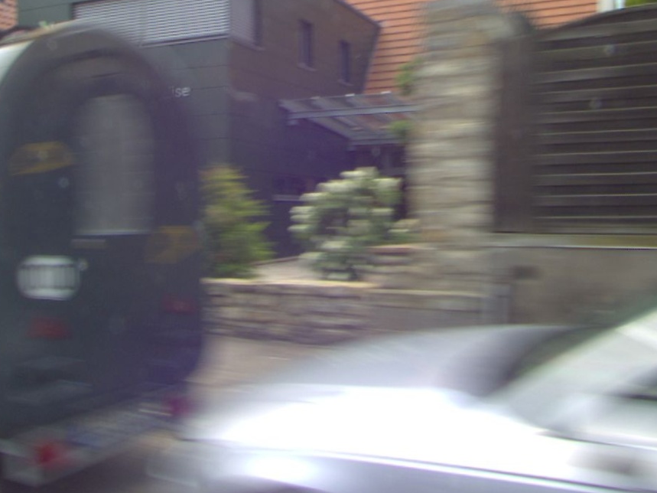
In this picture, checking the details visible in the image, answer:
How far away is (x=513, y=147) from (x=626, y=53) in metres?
1.14

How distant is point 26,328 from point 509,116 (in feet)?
16.2

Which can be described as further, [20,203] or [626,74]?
[626,74]

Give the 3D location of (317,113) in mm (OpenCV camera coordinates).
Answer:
(-290, -3245, 18953)

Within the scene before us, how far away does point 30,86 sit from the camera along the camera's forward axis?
329 centimetres

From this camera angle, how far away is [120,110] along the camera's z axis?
3.83 m

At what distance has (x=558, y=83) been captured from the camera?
20.7 feet

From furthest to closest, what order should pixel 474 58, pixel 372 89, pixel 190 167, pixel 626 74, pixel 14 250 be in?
pixel 372 89
pixel 474 58
pixel 626 74
pixel 190 167
pixel 14 250

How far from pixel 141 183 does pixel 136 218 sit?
183 millimetres

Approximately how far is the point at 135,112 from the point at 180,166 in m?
0.47

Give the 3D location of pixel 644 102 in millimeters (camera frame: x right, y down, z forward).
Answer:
(2538, -1115, 6053)

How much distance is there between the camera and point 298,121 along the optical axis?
19.7 meters

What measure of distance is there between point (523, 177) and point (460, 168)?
1.81 feet

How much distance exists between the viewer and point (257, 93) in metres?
17.6

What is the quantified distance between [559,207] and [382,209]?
100 inches

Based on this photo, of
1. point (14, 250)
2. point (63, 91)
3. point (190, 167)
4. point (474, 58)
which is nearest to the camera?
point (14, 250)

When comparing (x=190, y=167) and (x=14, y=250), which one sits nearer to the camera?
(x=14, y=250)

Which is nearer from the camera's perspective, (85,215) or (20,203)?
(20,203)

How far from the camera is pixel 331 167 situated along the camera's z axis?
21.7 m

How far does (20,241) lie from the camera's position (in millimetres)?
3331

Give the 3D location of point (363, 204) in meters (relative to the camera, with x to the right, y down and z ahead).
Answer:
(0.39, -0.46, 8.45)

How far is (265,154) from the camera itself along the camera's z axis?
18090mm

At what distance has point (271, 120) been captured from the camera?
18302mm
